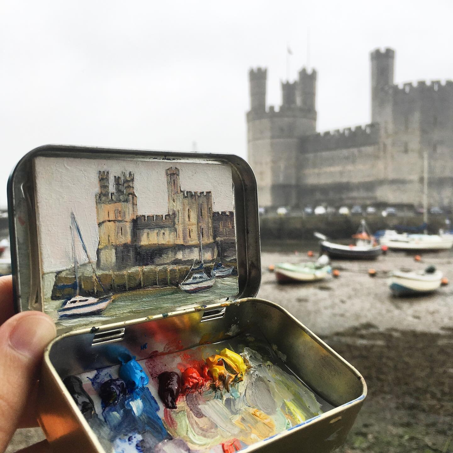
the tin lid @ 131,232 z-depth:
201 millimetres
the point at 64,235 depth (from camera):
188 millimetres
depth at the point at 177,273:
212 millimetres
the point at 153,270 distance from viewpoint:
207 millimetres
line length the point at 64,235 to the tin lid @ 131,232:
25 millimetres
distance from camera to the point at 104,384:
191 millimetres
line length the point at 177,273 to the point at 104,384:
49 millimetres
